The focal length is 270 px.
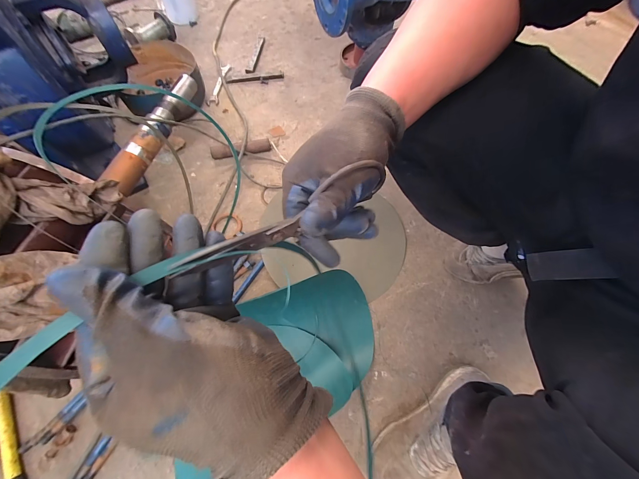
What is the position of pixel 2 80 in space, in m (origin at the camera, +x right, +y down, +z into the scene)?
(-0.570, -0.287, 0.488)

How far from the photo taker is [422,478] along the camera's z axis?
18.58 inches

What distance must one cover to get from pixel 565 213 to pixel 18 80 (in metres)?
0.89

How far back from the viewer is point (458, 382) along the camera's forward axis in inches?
20.92

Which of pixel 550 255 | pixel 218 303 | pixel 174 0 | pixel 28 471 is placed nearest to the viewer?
pixel 218 303

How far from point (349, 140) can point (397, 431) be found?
0.55m

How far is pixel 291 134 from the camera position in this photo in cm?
86.1

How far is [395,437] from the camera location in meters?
0.51

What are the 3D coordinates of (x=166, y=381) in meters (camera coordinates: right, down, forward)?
(-0.070, 0.065, 0.123)

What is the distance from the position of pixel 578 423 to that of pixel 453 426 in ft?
0.62

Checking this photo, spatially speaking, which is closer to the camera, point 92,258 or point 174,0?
point 92,258

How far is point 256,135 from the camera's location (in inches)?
33.98

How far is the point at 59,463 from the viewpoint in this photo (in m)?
0.55

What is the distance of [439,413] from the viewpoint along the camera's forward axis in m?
0.49

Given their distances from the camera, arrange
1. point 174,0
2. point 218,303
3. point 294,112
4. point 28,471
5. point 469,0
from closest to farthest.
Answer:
point 218,303 < point 469,0 < point 28,471 < point 294,112 < point 174,0

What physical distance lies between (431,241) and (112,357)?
0.72 metres

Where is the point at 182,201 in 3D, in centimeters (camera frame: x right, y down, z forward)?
(-38.7, -10.7, 76.7)

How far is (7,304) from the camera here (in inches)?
13.89

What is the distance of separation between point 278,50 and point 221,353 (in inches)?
46.51

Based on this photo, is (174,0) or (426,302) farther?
(174,0)

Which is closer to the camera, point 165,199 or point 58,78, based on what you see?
point 58,78

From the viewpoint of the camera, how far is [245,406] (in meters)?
0.13

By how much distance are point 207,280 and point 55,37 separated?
76.6cm
